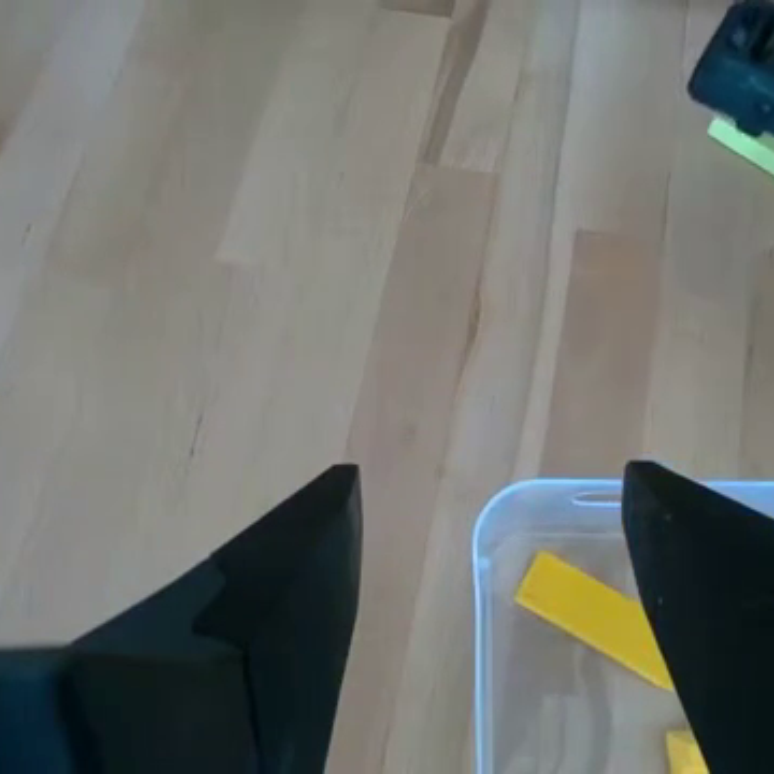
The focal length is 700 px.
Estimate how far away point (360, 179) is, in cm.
39.0
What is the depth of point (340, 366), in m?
0.355
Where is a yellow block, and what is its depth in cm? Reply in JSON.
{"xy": [564, 594], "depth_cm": 30.7}
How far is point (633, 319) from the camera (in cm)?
36.1
